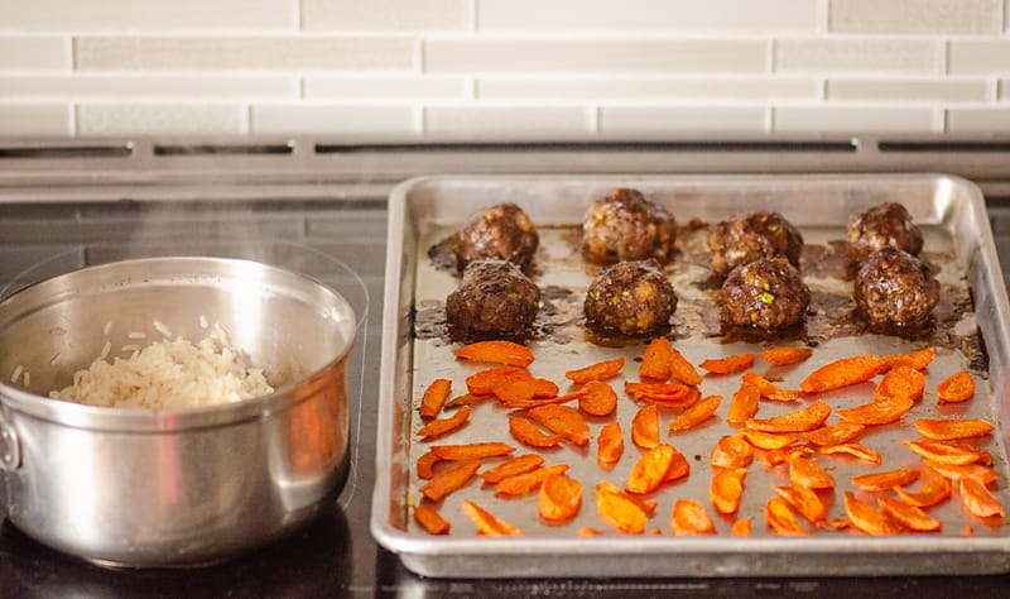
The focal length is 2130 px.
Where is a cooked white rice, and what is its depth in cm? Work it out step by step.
Position in the image: (168, 375)
Edges: (49, 393), (261, 370)
Span in pixels = sqrt((261 - 49)**2 + (393 - 370)**2) = 213 px
True span ~ 10.9 cm
Depth = focal length * true span / span in pixels = 2130 * 10.9 / 213 = 109.0 cm
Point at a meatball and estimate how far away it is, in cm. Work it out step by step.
Position in the image: (626, 229)
Edges: (582, 228), (676, 231)
Span in pixels = sqrt((676 - 582)**2 + (231 - 228)**2) = 94 px
True span ~ 5.7 cm
Depth = focal length * true span / span in pixels = 2130 * 5.7 / 94 = 129.2 cm
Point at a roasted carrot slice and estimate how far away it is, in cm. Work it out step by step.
Position in the image: (842, 373)
Edges: (799, 386), (884, 362)
Span in pixels = sqrt((884 - 799)**2 + (386 - 362)**2) = 88 px
True span ~ 4.8 cm
Depth = focal length * true span / span in pixels = 2130 * 4.8 / 88 = 116.2 cm
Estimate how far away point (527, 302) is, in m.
1.221
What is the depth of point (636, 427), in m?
1.119
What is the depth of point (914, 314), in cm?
123.1
